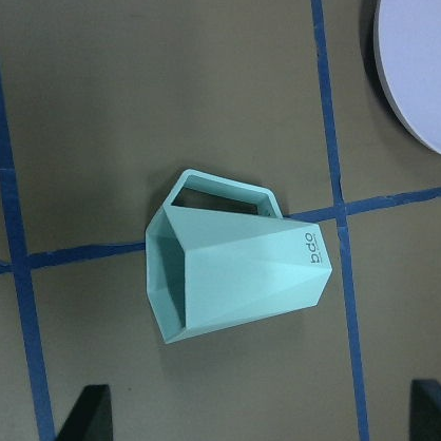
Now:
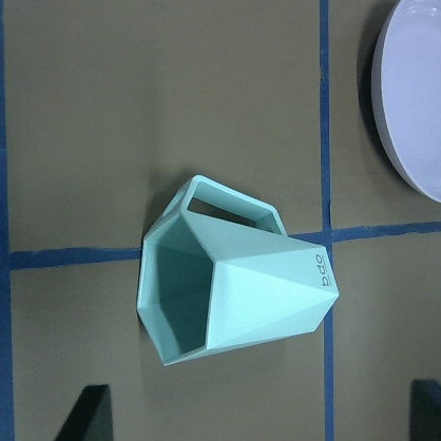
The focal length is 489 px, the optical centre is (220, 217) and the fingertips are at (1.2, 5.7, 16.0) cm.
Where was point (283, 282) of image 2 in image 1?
[263, 263]
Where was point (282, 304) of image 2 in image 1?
[265, 283]
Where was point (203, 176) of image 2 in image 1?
[193, 170]
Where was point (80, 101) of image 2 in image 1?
[75, 117]
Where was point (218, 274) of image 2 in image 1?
[190, 262]
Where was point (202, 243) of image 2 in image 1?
[177, 234]
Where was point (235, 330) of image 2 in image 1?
[216, 311]
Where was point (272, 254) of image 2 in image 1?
[251, 238]
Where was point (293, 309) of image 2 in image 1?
[281, 287]
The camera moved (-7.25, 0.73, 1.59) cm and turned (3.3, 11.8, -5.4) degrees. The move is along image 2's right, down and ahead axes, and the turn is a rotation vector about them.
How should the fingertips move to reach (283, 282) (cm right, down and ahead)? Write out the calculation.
Same point in image 1: (263, 263)
Lens distortion: small
With the camera's turn undone = (263, 263) rotated by (-3.3, -11.8, 5.4) degrees = (156, 291)
Parallax in x = 156 - 283 = -127 px
Pixels from centre = 156 - 220 = -64 px
Depth = (focal length · move right - pixels from centre · move ahead) / parallax = (489 · (-7.25) - (-64) · 1.59) / (-127) = (-3545.25 - (-101.76)) / (-127) = -3443.49 / (-127) = 27.1 cm
Right of the camera = (x - centre x) · depth / focal length = (283 - 220) · 27.1 / 489 = 3.5 cm
Down from the camera = (y - centre y) · depth / focal length = (282 - 217) · 27.1 / 489 = 3.6 cm
From the fingertips = (right, down, depth) - fingertips = (3.5, 3.6, 27.1) - (1.2, 5.7, 16.0) = (2.3, -2.1, 11.1) cm
Would the fingertips close on that exact spot? no
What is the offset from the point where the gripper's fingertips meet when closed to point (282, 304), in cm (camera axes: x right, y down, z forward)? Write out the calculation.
Same point in image 1: (265, 283)
Lens distortion: small
With the camera's turn undone = (265, 283) rotated by (-3.3, -11.8, 5.4) degrees = (156, 312)
Parallax in x = 156 - 282 = -126 px
Pixels from centre = 156 - 220 = -64 px
Depth = (focal length · move right - pixels from centre · move ahead) / parallax = (489 · (-7.25) - (-64) · 1.59) / (-126) = (-3545.25 - (-101.76)) / (-126) = -3443.49 / (-126) = 27.3 cm
Right of the camera = (x - centre x) · depth / focal length = (282 - 220) · 27.3 / 489 = 3.5 cm
Down from the camera = (y - centre y) · depth / focal length = (304 - 217) · 27.3 / 489 = 4.9 cm
From the fingertips = (right, down, depth) - fingertips = (3.5, 4.9, 27.3) - (1.2, 5.7, 16.0) = (2.3, -0.8, 11.3) cm
Would the fingertips close on that exact spot? no
